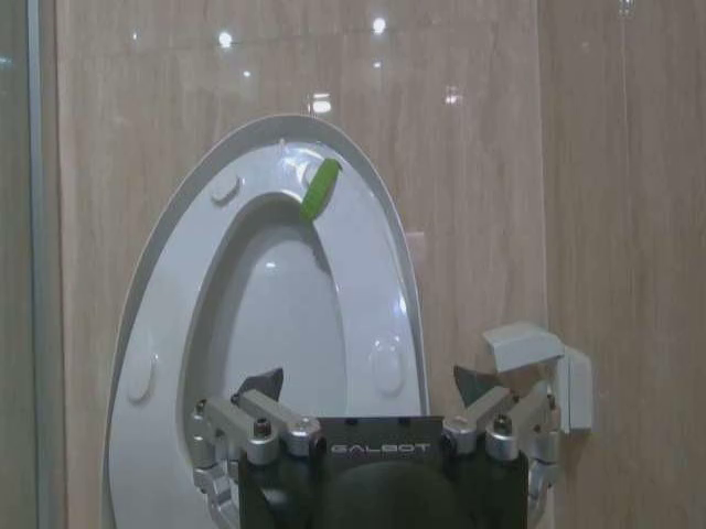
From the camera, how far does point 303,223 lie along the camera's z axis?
1.615 feet

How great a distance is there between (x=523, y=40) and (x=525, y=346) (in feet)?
1.552

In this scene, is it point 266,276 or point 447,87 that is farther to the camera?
point 447,87

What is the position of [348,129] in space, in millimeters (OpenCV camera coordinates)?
(-21, -236, 754)

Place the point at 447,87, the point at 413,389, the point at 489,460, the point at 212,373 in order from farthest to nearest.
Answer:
the point at 447,87
the point at 212,373
the point at 413,389
the point at 489,460

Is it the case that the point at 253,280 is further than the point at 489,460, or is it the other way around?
the point at 253,280

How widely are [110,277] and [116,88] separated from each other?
0.320 m

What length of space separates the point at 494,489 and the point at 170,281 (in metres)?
0.447

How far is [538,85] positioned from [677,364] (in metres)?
0.487

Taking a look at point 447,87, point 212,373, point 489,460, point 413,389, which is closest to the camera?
point 489,460

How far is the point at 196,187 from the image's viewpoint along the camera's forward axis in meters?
0.501

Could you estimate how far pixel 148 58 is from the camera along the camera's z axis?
0.787 m

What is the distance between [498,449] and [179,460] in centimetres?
39.2

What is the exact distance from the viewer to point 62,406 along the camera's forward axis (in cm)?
77.8

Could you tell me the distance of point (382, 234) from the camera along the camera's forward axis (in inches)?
17.26

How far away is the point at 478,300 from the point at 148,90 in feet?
2.618

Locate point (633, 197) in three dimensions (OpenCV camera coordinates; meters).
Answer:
(0.368, -0.081, 0.470)

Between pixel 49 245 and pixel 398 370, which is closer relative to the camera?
pixel 398 370

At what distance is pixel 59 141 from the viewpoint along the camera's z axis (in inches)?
30.58

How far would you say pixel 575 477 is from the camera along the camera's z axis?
0.635 m

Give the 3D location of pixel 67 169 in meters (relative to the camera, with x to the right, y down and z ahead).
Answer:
(-0.656, -0.186, 0.792)

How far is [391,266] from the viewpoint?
426 mm

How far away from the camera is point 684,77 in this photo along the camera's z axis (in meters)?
0.386
